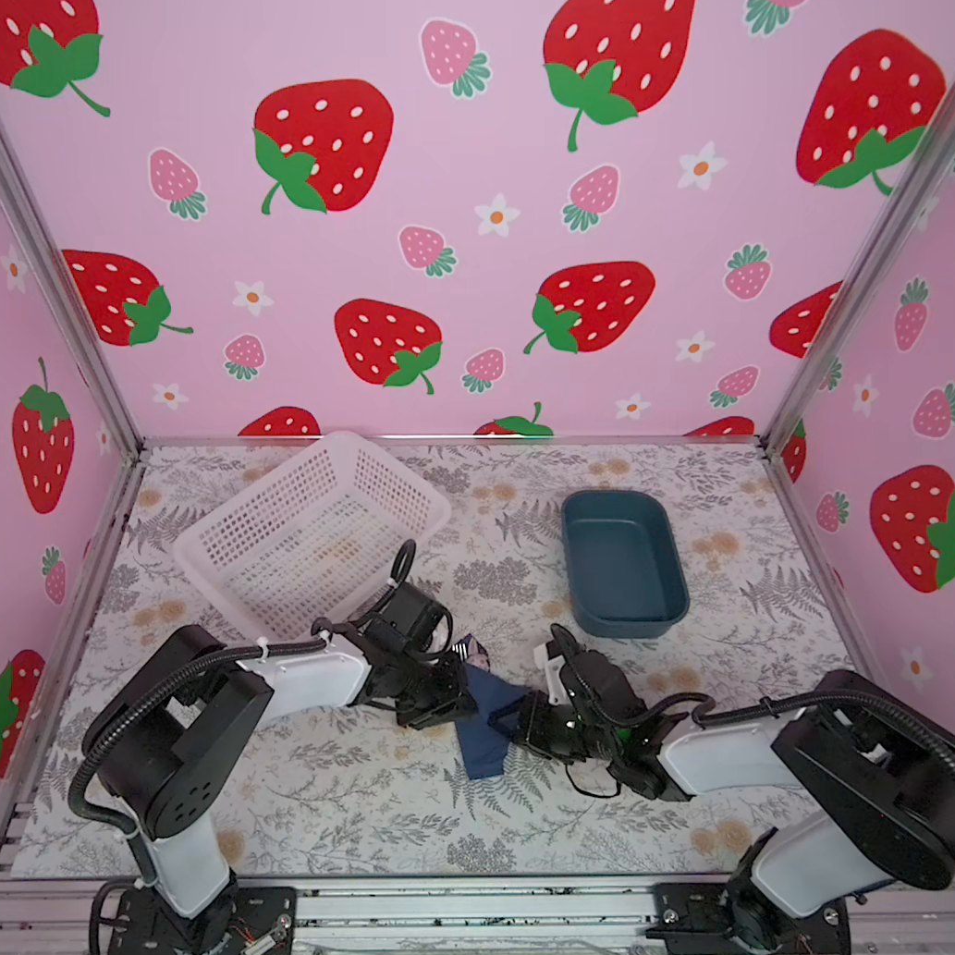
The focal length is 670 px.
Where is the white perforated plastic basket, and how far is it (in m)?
(302, 549), 1.079 m
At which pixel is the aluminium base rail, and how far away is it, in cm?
(459, 919), 77.0 cm
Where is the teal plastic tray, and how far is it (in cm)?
(620, 551), 108.4 cm
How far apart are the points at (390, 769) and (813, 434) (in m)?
0.931
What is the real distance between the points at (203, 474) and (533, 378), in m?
0.607
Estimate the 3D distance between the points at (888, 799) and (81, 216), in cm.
111.3
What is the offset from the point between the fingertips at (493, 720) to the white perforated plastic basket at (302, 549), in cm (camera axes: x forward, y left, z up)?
18.0, 28.5, 21.6
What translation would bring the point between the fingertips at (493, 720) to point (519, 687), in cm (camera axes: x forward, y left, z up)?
2.9, -3.9, 3.6
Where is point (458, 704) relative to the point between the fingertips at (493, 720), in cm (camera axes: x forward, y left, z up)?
-8.0, 5.1, 4.5
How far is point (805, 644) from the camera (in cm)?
98.5
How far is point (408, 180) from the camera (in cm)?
92.4
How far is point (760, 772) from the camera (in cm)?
56.5
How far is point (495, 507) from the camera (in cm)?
115.3
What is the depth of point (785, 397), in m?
1.210
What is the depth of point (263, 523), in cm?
107.2
